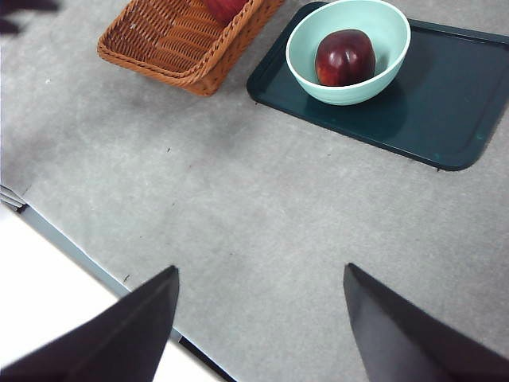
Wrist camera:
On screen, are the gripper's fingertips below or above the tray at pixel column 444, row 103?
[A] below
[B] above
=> A
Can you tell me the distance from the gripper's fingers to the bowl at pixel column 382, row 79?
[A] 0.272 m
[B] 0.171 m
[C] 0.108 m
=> A
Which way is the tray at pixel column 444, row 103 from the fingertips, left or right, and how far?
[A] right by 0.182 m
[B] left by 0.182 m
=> A
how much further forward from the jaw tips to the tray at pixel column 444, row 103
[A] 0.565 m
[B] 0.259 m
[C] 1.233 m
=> B
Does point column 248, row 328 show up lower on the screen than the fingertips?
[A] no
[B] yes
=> B
